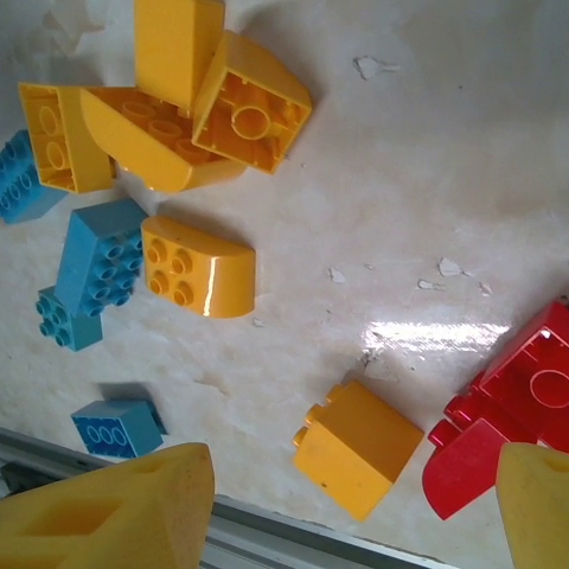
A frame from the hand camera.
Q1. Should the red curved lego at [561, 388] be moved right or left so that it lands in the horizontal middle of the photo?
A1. left

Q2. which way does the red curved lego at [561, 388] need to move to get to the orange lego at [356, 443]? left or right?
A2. left

